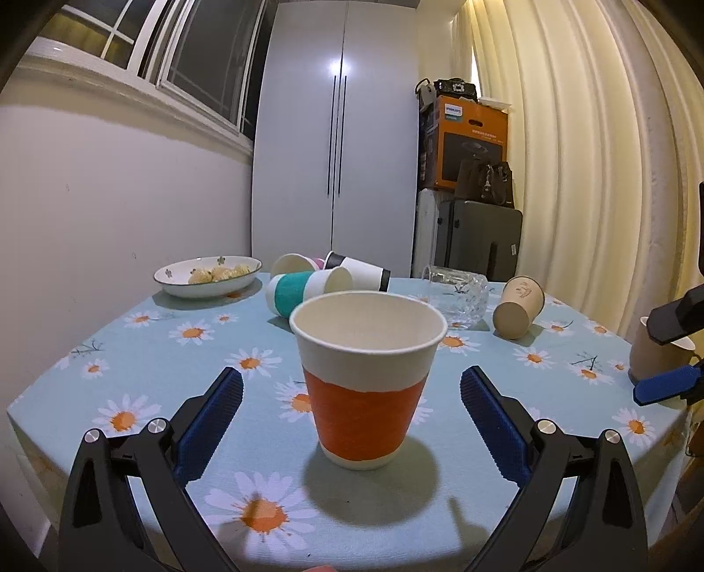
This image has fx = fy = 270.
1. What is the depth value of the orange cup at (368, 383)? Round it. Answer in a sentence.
The distance from the camera to the orange cup at (368, 383) is 11 centimeters.
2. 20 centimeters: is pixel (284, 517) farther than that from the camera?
No
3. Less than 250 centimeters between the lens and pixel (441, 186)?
Yes
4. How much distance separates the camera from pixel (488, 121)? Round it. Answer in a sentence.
Pixel (488, 121) has a depth from the camera of 113 centimeters.
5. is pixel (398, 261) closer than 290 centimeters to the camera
Yes
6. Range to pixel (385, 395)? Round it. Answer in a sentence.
The camera is separated from pixel (385, 395) by 11 centimeters.
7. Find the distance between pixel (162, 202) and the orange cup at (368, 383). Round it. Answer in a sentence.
The Euclidean distance from pixel (162, 202) to the orange cup at (368, 383) measures 91 centimeters.
